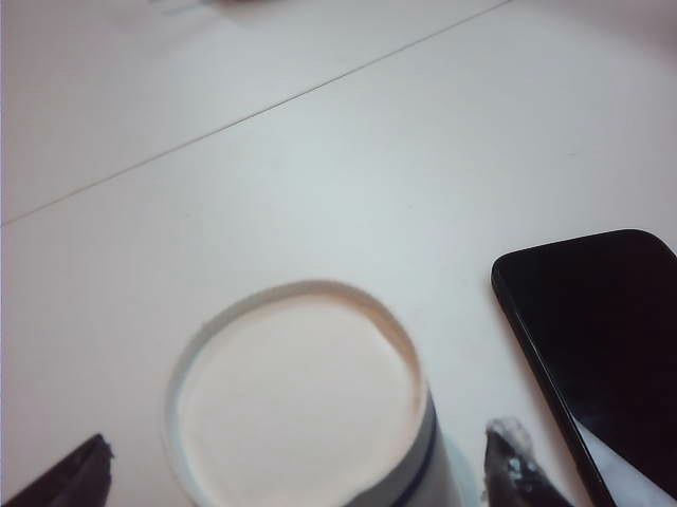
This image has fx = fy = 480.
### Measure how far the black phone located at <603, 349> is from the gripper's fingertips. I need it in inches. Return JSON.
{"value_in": 5.8}

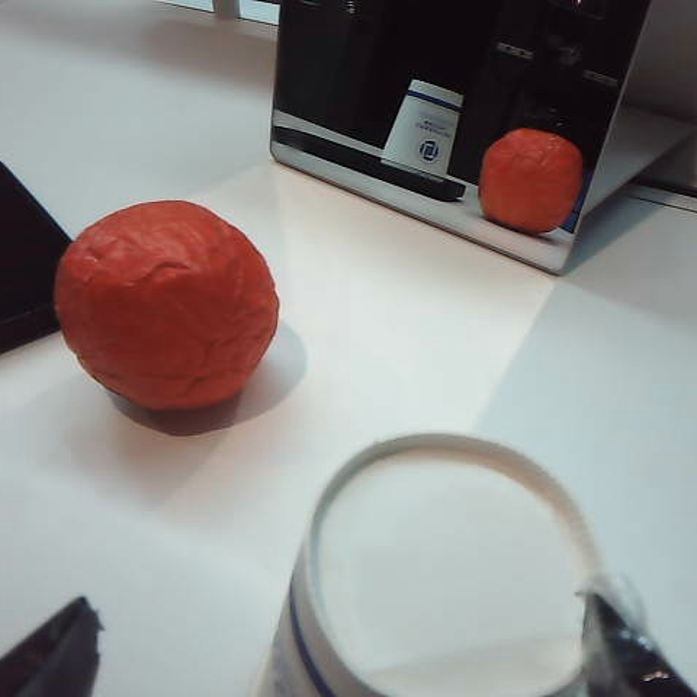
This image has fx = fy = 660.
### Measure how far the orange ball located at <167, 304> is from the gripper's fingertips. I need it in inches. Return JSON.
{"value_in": 5.5}

